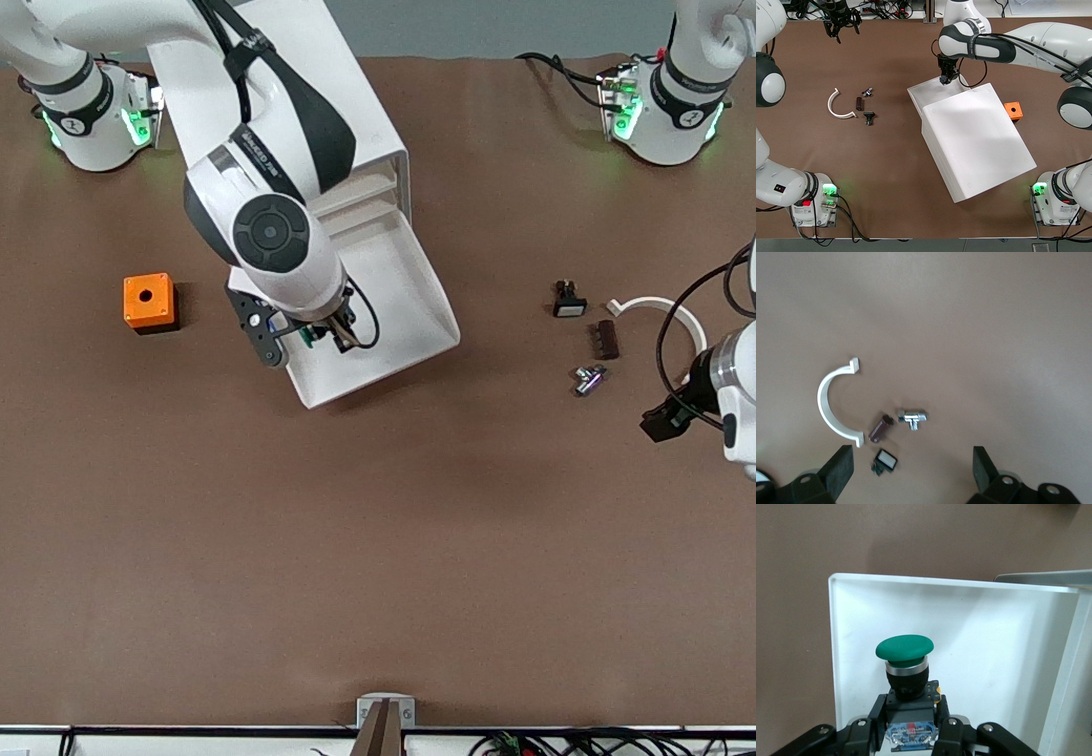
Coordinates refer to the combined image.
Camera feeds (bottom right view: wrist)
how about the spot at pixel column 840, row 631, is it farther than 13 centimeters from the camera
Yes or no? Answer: Yes
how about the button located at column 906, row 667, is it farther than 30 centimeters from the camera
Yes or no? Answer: No
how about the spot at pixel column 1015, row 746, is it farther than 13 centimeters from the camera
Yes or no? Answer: No
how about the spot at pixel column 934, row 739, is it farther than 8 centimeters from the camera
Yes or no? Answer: Yes
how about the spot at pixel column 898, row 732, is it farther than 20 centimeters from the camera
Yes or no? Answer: No
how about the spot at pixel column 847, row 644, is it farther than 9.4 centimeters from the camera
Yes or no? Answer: Yes
